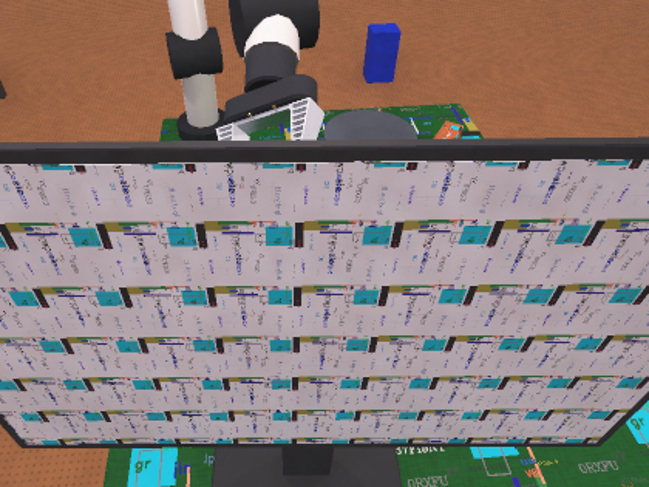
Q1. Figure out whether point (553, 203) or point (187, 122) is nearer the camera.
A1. point (553, 203)

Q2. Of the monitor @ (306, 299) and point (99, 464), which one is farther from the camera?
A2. point (99, 464)

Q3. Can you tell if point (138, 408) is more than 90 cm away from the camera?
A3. nope

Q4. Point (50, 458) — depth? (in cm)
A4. 128.0

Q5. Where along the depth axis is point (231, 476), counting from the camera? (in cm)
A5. 57.5

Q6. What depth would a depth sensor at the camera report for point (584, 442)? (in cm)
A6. 52.4

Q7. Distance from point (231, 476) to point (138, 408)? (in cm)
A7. 19.7

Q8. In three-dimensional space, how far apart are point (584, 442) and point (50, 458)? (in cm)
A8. 130.6

